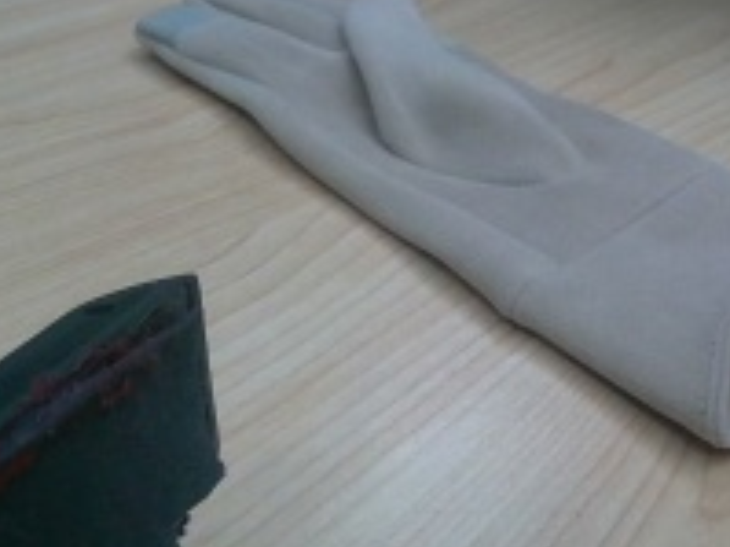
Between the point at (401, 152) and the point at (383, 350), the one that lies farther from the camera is the point at (401, 152).
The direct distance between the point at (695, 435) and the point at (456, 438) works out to 0.05m.
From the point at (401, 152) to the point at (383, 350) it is 0.08m.
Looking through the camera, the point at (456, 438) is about 0.16m away.
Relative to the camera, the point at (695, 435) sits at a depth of 0.16m.
